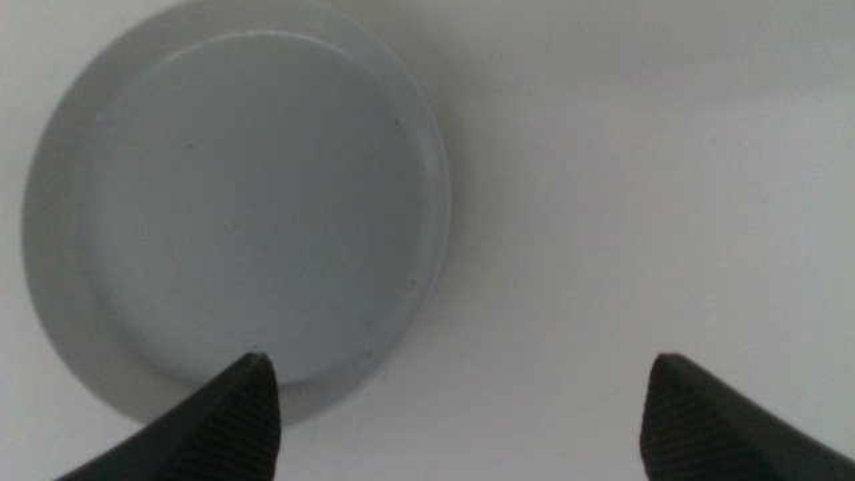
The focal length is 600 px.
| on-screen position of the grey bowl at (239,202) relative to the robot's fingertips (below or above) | Above. |
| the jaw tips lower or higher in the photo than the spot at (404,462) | Higher. |
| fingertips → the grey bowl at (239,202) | 17.8 cm. |
